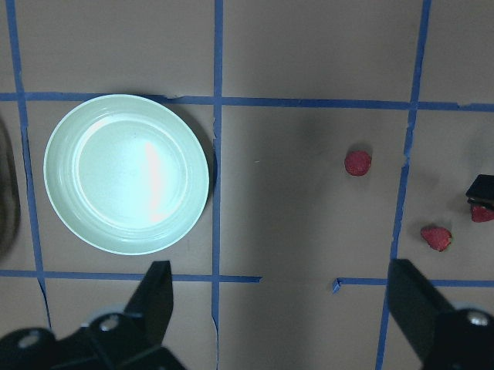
[request] How broad is the plate? Answer in cm. No need to be exact. Number only.
[reply] 20
